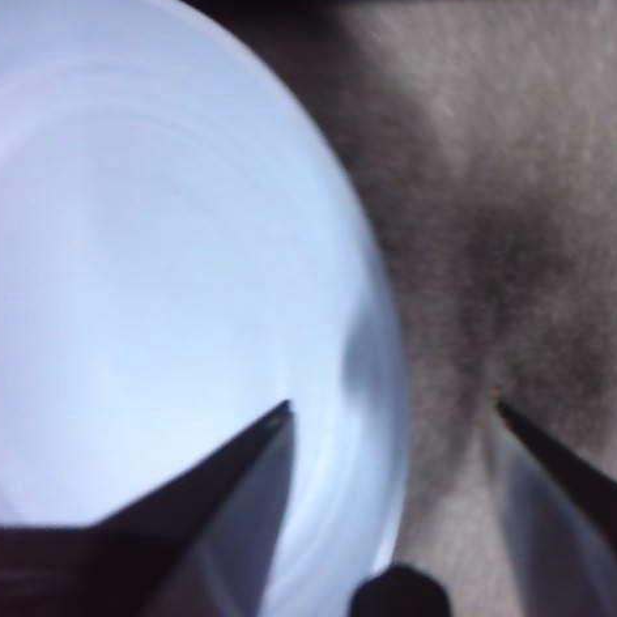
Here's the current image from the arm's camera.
up-down alignment to the plate at [133, 290], tool frame = 0.6 inches up
the plate at [133, 290] side-to-side offset = 2.9 inches to the left
gripper advance to level with the plate at [133, 290] = 2.1 inches
